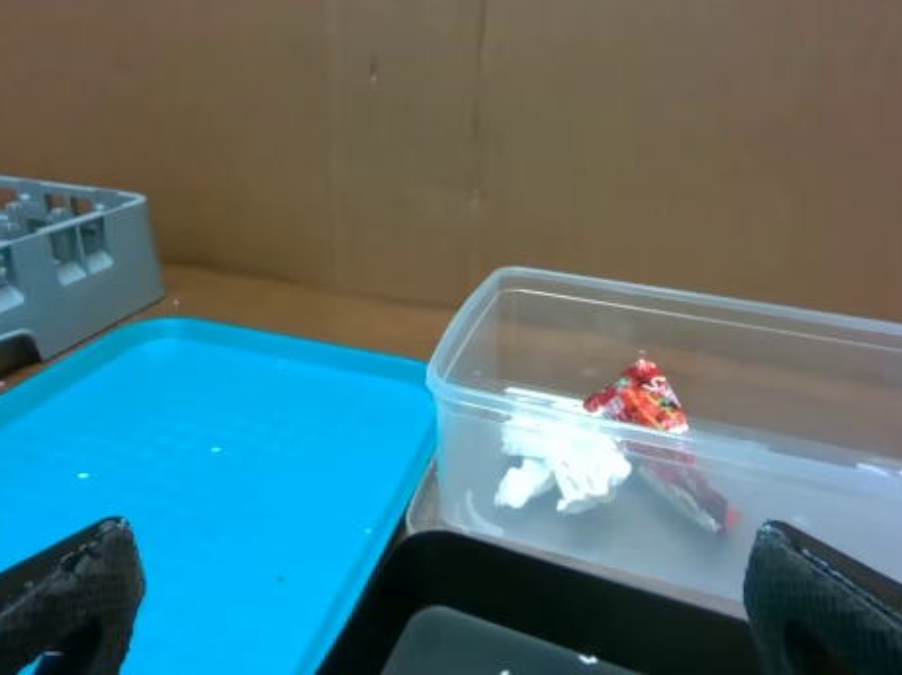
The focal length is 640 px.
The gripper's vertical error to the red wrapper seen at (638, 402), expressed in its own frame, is 15.3 cm down.
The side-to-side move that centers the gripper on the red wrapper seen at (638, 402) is 12.9 cm to the right.
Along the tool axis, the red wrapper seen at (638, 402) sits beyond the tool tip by 28.9 cm.
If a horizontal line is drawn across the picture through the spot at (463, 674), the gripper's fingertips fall above it.
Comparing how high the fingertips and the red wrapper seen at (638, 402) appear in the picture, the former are lower.
